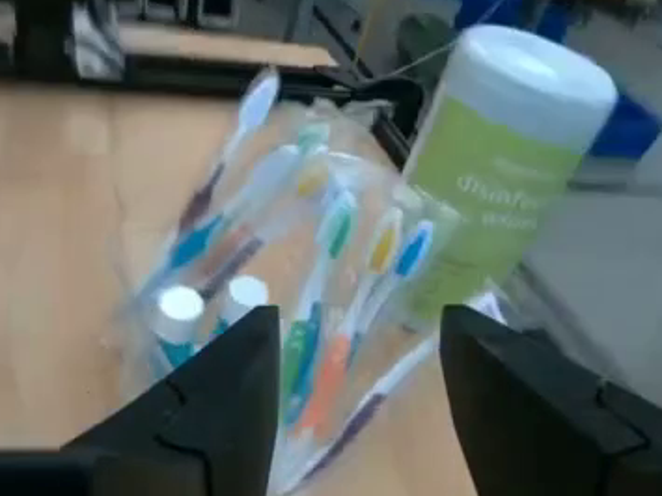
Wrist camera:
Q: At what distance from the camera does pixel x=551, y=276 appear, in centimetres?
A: Estimated at 220.7 cm.
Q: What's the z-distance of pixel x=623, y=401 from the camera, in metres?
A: The depth is 0.071 m.
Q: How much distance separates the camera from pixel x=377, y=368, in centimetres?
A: 44.0 cm from the camera.
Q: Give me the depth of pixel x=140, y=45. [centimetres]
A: About 69.4 cm from the camera.
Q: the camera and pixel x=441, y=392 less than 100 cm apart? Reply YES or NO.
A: YES.
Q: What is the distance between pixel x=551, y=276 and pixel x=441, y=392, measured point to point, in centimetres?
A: approx 190.3 cm
